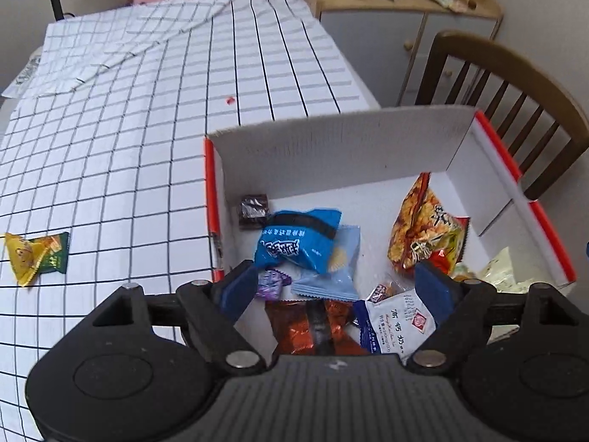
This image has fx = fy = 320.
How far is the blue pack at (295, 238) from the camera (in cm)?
28.5
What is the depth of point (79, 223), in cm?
29.2
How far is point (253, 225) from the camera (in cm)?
31.6
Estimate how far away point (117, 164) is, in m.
0.348
